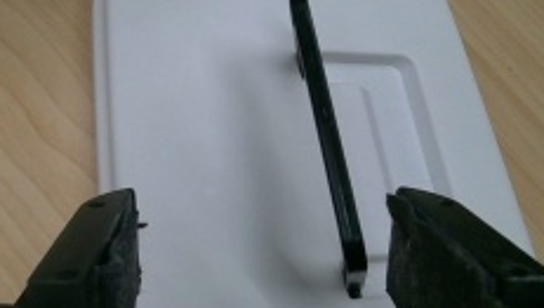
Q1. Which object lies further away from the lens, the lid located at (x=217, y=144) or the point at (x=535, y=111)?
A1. the point at (x=535, y=111)

